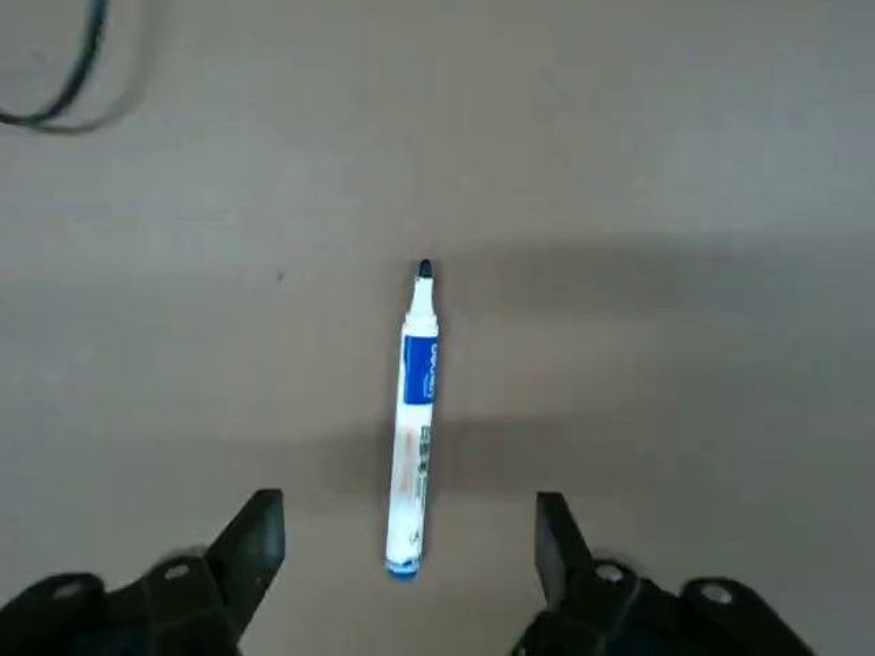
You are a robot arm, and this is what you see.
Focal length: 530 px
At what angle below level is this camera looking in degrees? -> 82
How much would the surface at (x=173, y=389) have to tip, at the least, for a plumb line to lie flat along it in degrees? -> 90
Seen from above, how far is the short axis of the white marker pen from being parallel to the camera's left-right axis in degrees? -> 0
